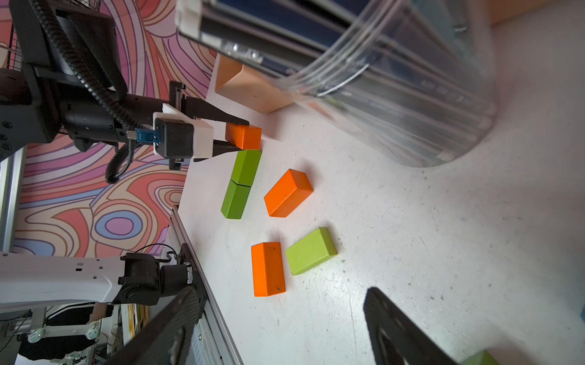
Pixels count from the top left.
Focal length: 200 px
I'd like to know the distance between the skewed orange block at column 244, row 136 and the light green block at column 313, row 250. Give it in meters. approx 0.168 metres
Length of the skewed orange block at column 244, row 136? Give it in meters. Around 0.055 metres, longest side.
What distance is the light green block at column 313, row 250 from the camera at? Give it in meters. Its depth is about 0.223 metres.
